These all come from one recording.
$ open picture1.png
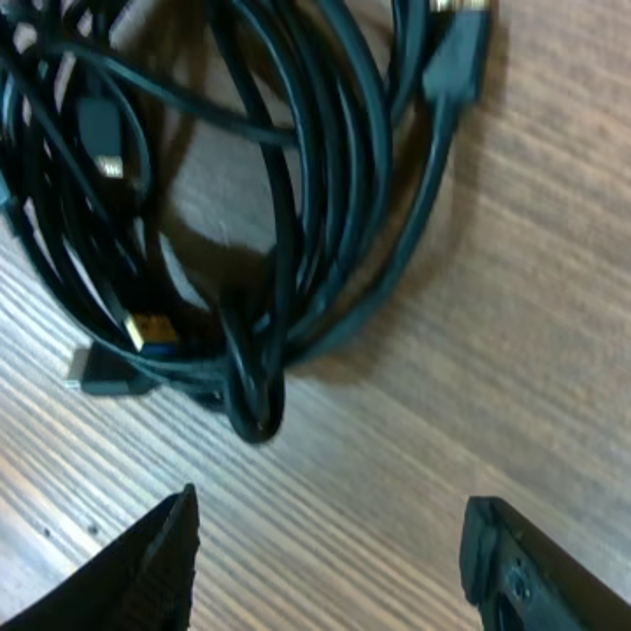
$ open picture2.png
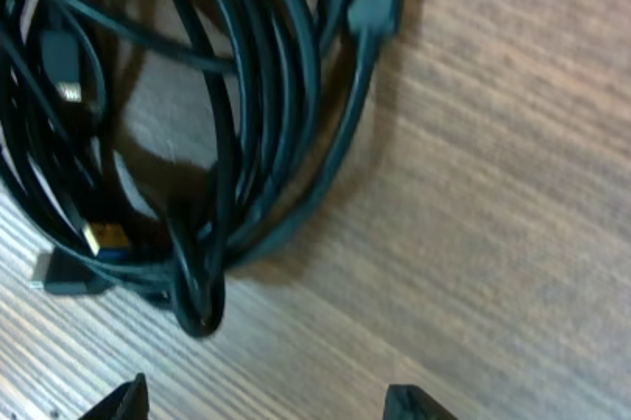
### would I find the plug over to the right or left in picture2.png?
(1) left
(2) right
1

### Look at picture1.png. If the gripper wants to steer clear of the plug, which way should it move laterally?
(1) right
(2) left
1

